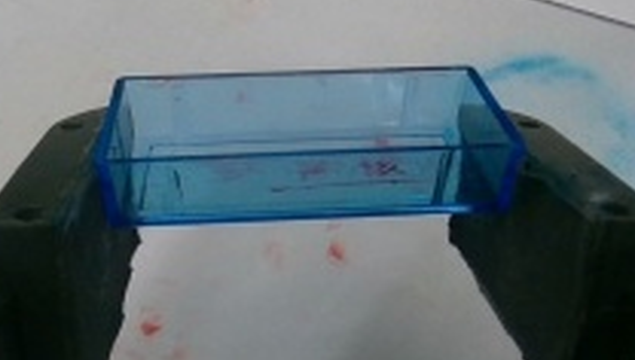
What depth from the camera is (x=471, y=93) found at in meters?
0.089

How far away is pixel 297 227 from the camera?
0.502 ft

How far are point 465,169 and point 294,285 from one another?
0.074 m

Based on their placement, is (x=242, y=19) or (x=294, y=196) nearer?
(x=294, y=196)

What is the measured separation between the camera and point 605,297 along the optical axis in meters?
0.075

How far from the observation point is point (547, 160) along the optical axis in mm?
85

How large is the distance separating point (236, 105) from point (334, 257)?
0.066 m

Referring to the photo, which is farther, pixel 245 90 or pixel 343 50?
pixel 343 50

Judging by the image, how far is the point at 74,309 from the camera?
2.84 inches

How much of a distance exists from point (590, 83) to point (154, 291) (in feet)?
0.366

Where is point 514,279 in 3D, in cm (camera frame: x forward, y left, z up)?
(8.8, -2.5, -1.3)

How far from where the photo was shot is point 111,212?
0.082 m

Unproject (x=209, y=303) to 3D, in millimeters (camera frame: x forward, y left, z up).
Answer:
(148, 25, -28)

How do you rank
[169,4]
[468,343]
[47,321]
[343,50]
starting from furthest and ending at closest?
1. [169,4]
2. [343,50]
3. [468,343]
4. [47,321]

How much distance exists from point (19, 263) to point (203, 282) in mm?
82

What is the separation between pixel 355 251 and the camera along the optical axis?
0.484 feet

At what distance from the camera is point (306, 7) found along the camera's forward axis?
0.189m

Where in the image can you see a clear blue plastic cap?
(306, 141)
